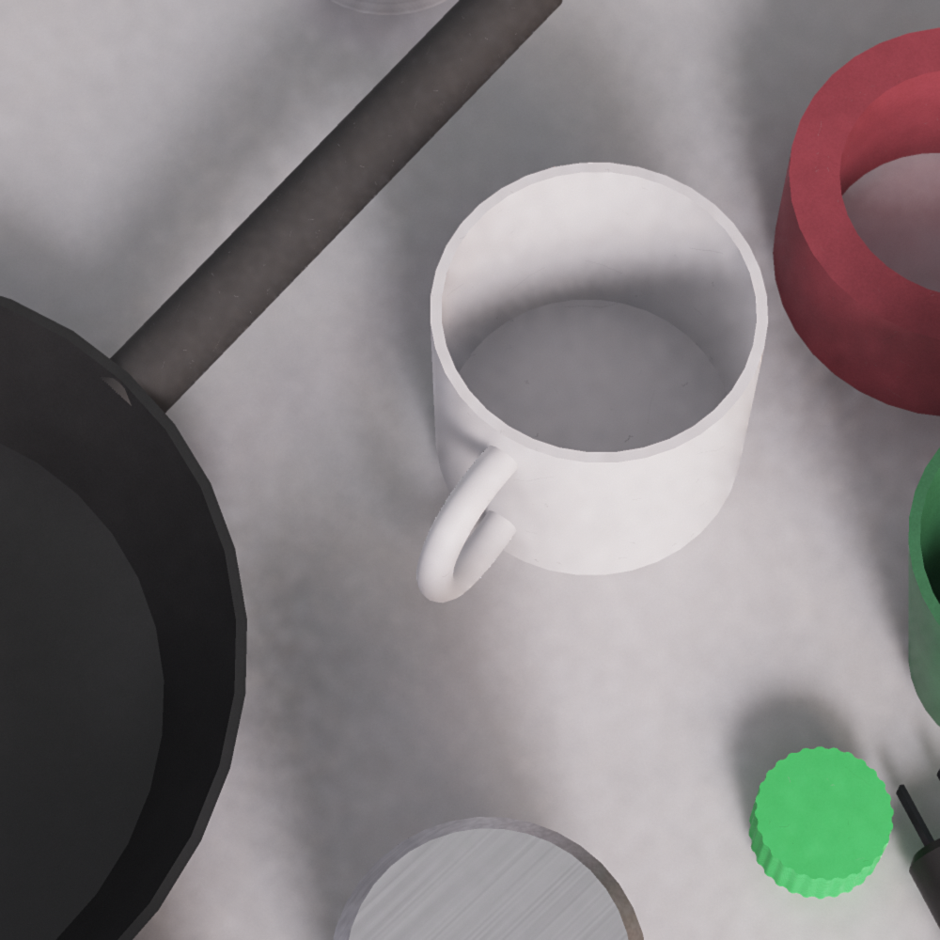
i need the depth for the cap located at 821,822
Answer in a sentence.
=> The cap located at 821,822 appears at a camera distance of 719 millimetres.
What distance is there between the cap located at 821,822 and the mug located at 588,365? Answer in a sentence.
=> The vector from the cap located at 821,822 to the mug located at 588,365 has a length of 158 millimetres.
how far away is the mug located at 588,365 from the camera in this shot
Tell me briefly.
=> The mug located at 588,365 sits 792 millimetres from the camera.
